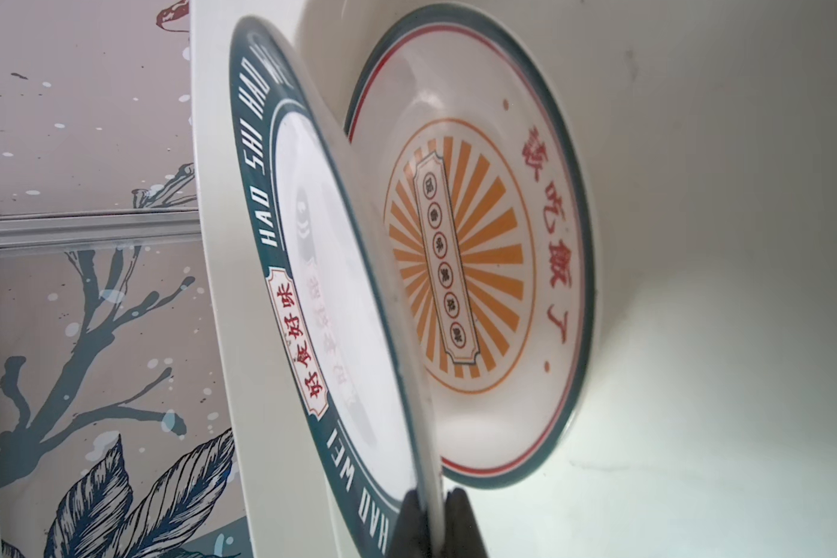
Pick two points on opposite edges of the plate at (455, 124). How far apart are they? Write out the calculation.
Real span: about 15.7 cm
Edges: (422, 7), (550, 451)
Span in the image = sqrt((550 - 422)^2 + (451 - 7)^2) = 462 px
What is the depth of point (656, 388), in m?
0.111
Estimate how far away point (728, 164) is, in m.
0.090
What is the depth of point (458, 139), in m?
0.158
